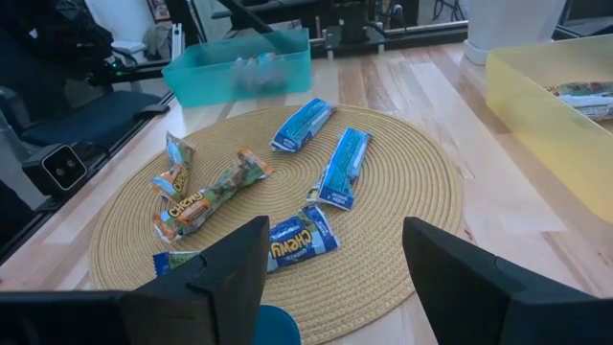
Q1. Estimate the camera's range to the surface at column 387, row 286.
(A) 0.110 m (B) 0.393 m (C) 0.745 m (D) 0.208 m
A1. D

Q2. closest to cam between the surface at column 355, row 182 and the surface at column 102, row 28?
(A) the surface at column 355, row 182 (B) the surface at column 102, row 28
A2. A

Q3. If I drew a straight line from the surface at column 102, row 28 to the surface at column 428, row 154, how long would it be?
(A) 0.801 m (B) 0.396 m (C) 0.196 m
A3. A

